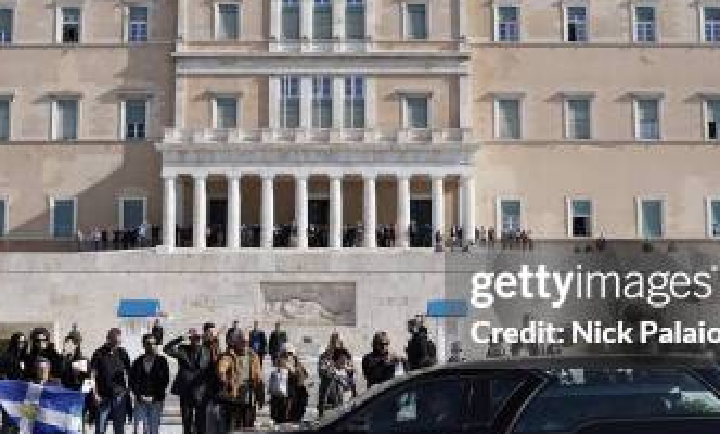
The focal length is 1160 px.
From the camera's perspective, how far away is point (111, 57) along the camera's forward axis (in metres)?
51.9

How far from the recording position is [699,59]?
52.6 metres

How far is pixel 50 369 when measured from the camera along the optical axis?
15202mm

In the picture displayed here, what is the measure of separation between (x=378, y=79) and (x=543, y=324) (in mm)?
26271

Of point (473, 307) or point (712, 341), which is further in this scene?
point (473, 307)

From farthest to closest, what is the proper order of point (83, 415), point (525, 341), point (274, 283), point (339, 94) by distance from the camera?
point (339, 94) > point (274, 283) > point (525, 341) > point (83, 415)

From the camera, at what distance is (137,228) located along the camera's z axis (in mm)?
49639

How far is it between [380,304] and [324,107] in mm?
11897

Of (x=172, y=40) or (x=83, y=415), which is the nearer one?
(x=83, y=415)

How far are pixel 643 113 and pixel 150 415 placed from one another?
40973 mm

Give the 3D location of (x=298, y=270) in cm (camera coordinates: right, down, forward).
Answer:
(-225, 192, 4225)

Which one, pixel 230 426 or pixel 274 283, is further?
pixel 274 283

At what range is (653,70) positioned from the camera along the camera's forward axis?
172 ft

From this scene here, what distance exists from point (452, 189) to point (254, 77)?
32.7 ft

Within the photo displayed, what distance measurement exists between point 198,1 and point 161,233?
10519mm

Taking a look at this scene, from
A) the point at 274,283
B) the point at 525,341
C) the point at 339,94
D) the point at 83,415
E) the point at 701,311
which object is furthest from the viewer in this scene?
the point at 339,94

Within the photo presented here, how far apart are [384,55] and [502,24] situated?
19.5 feet

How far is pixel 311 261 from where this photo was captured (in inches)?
1667

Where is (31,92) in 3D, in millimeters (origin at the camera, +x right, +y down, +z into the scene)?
(-14778, -5604, 51682)

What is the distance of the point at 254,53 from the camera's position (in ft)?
166

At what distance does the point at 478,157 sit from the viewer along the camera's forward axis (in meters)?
51.5

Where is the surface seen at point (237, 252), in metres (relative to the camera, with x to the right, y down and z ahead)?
(-4.51, 1.31, 42.66)

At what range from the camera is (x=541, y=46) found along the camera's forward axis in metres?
52.4
